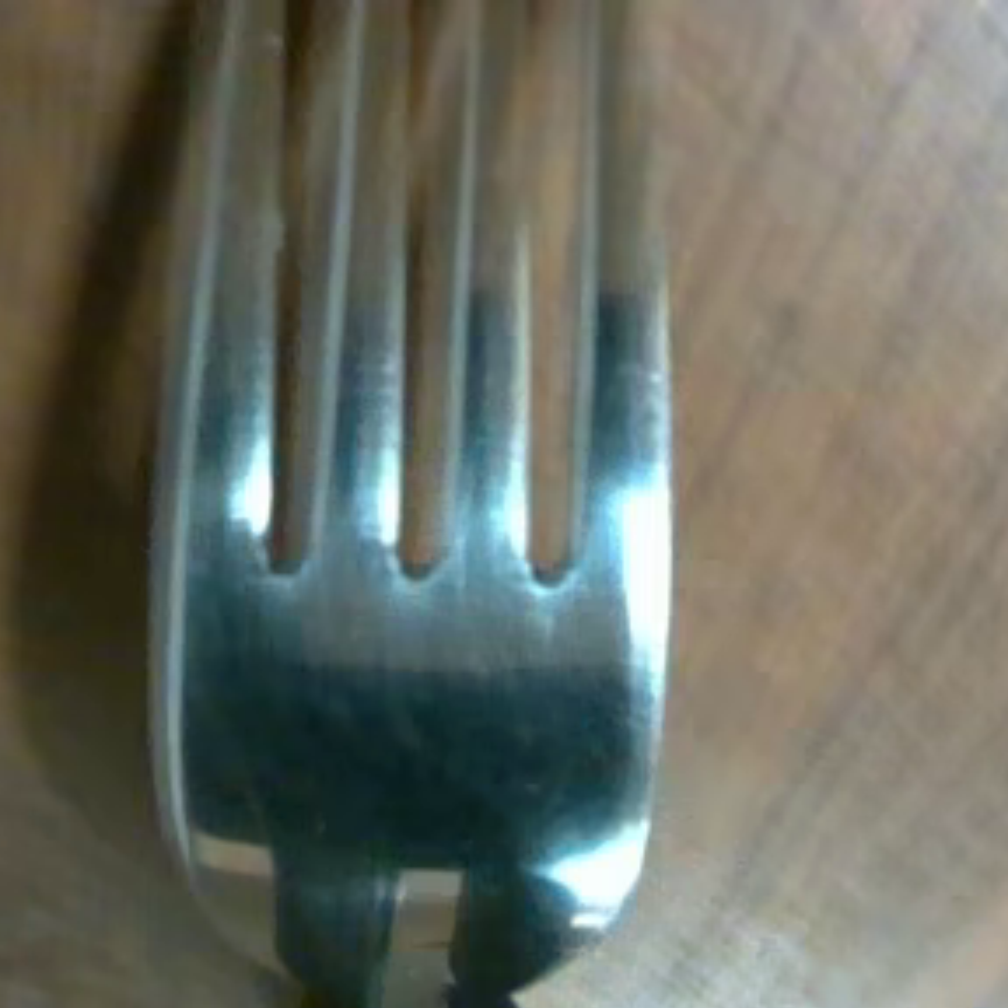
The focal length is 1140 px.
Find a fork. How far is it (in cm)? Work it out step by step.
Position in the image: (400, 705)
Opposite edges: (152, 628), (666, 630)
Size in the image = sqrt((666 - 152)^2 + (630 - 628)^2) = 514 px
Actual size: about 3.3 cm
Distance from the camera = focal length * actual size / size in the image = 1140 * 3.3 / 514 = 7.3 cm
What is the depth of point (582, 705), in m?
0.07
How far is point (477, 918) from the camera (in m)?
0.08
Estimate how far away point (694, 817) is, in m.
0.09
